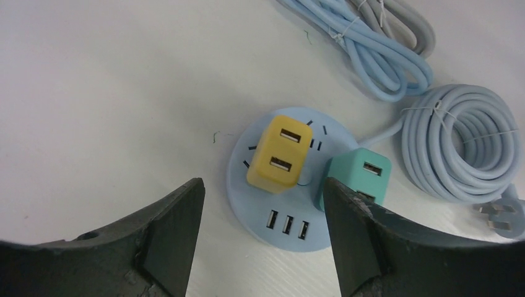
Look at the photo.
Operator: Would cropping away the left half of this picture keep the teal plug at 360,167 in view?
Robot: yes
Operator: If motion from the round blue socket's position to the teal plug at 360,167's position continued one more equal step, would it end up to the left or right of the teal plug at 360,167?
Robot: right
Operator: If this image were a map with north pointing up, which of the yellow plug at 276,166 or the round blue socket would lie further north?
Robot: the yellow plug
